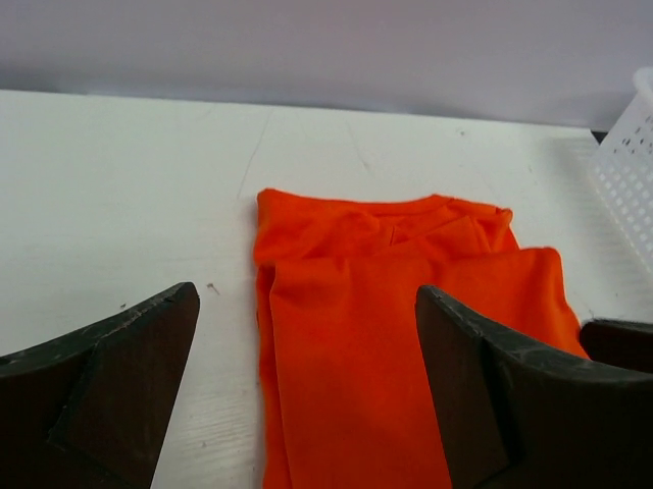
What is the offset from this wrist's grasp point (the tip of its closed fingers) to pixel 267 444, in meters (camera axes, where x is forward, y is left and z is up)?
(0.055, 0.021, -0.084)

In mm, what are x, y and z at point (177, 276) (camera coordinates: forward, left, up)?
(255, 90, -18)

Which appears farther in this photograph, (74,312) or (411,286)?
(411,286)

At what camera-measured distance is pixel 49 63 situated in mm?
285

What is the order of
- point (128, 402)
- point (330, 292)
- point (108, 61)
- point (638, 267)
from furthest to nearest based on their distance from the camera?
1. point (638, 267)
2. point (108, 61)
3. point (330, 292)
4. point (128, 402)

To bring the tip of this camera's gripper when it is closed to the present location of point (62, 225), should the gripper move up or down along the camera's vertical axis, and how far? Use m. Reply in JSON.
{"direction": "up", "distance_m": 0.031}

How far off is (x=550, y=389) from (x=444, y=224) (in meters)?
0.27

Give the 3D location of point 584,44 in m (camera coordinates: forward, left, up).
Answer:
(0.385, -0.258, 0.199)

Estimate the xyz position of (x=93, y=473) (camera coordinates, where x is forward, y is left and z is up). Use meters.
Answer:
(0.085, 0.048, -0.048)

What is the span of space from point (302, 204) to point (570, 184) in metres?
0.32

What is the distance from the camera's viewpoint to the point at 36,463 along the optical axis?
70 millimetres

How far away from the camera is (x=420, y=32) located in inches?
13.05

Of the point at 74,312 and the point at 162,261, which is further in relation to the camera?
the point at 162,261

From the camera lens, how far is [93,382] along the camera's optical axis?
3.30 inches

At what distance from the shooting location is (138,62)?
0.984ft

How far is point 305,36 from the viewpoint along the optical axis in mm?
312

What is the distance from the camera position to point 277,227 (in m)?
0.27

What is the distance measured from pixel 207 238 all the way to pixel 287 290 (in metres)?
0.07

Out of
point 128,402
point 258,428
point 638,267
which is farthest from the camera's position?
point 638,267

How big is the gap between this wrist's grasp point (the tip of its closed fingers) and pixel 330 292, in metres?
0.10

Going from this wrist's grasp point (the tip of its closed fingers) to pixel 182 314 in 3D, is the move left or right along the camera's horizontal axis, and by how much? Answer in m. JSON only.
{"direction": "left", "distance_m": 0.041}

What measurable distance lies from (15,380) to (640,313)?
1.483 ft

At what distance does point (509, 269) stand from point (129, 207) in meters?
0.27

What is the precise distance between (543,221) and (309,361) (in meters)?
0.29

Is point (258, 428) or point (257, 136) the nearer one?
point (258, 428)

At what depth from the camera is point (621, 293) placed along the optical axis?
36.5 cm

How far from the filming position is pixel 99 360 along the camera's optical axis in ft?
0.28
